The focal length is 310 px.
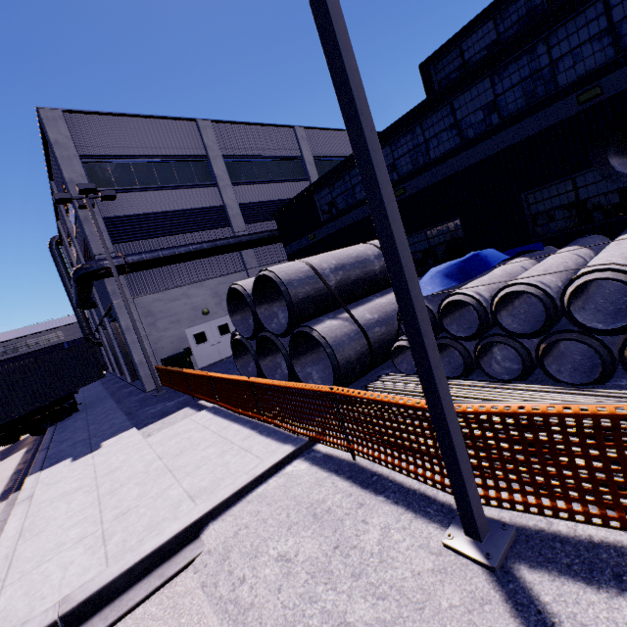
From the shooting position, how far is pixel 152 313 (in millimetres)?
17516

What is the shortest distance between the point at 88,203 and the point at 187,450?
43.9ft

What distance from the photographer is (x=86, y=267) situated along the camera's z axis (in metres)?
15.0

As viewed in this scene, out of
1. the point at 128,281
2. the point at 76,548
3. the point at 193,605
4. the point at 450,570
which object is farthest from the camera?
the point at 128,281

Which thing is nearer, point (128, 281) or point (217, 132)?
point (128, 281)

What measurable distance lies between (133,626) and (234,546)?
125 cm

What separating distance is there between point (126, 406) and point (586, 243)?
18480 mm

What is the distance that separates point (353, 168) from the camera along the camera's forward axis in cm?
1434

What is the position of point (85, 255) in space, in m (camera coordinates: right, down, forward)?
(-15.03, -3.85, 20.69)

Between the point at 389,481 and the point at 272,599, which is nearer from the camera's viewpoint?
the point at 272,599

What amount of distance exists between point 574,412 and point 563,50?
413 inches

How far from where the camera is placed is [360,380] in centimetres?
860

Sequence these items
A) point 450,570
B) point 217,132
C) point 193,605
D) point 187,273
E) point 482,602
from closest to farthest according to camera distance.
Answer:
point 482,602 → point 450,570 → point 193,605 → point 187,273 → point 217,132

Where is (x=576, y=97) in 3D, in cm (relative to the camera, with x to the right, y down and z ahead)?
(684, -561, 815)

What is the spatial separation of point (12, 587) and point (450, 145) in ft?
48.7

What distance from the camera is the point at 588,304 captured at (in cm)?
537

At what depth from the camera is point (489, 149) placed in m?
10.0

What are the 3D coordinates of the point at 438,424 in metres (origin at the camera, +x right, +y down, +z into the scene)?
(1.19, 1.06, 2.99)

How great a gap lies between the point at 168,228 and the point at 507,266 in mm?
17618

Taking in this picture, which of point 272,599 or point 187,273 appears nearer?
point 272,599

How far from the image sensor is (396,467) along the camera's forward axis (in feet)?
15.1

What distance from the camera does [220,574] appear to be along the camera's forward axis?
3.80m

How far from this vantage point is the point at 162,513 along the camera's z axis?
5074mm
